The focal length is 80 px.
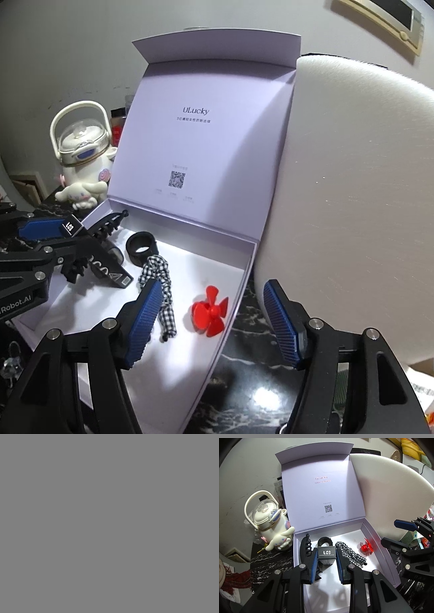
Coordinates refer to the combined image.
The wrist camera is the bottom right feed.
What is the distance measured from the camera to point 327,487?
0.203 m

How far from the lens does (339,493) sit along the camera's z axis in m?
0.210

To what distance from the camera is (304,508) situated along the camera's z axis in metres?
0.208

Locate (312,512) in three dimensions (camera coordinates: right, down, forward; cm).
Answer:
(-3.6, -4.4, 21.3)

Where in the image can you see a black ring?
[325,542]

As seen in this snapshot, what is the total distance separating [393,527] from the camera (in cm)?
19.2

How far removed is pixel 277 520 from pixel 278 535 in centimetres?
3.6

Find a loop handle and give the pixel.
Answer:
(246, 507)

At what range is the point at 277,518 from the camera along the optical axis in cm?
16.5

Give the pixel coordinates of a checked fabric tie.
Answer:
[348,553]

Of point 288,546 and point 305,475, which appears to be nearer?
point 305,475

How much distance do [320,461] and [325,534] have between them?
0.225 m

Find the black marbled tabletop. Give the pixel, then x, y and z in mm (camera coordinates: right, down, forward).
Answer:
[270,560], at (-197, 111, 226)

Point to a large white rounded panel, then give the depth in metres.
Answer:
(387, 491), 0.147 metres

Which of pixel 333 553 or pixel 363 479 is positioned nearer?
pixel 333 553

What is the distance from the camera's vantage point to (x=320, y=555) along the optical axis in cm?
10.8

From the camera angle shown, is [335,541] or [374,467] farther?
[335,541]

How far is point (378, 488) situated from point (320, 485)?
154mm

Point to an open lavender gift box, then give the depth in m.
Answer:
(378, 545), 0.193 m

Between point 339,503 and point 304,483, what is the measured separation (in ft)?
0.368

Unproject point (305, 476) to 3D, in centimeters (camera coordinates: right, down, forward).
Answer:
(-5.8, -14.3, 18.9)

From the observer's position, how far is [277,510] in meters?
0.156

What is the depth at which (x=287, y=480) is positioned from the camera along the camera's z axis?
0.604ft
